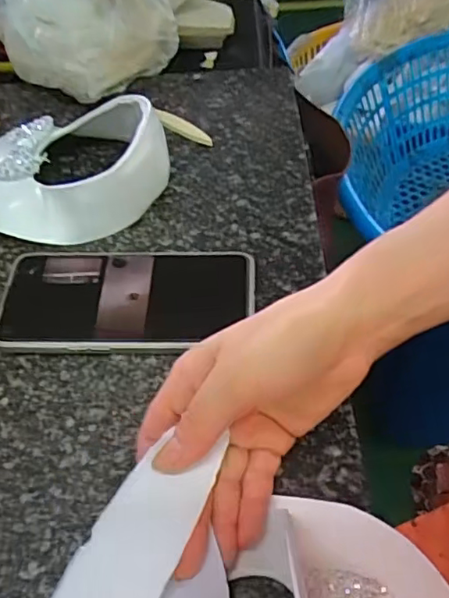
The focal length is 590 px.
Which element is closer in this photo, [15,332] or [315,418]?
[315,418]

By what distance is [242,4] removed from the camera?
0.63 meters

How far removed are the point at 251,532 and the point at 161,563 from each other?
0.05 meters

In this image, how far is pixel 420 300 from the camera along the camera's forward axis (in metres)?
0.30

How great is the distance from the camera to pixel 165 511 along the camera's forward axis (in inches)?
10.49

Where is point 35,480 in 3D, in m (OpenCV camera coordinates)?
(-0.102, 0.098, 0.310)

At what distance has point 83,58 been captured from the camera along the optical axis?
486 mm

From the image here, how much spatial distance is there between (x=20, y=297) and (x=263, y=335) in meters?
0.18

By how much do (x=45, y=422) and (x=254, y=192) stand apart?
222 millimetres

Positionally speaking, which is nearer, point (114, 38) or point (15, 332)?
point (15, 332)

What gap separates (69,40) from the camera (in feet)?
1.61

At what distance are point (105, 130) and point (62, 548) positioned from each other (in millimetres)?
328

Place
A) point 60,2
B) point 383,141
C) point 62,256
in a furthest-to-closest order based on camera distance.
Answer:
1. point 383,141
2. point 60,2
3. point 62,256

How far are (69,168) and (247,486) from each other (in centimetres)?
30.0

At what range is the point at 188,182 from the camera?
1.474ft

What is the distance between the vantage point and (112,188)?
392mm

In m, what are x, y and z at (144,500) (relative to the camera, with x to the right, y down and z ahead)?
(-0.037, 0.094, 0.269)

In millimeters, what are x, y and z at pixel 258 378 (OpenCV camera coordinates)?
(15, 36, 264)

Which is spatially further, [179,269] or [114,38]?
[114,38]

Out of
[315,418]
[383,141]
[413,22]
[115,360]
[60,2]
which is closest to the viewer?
[315,418]

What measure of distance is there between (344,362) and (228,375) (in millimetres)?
59

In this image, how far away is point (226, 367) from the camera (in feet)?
0.87

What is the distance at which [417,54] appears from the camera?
790 mm
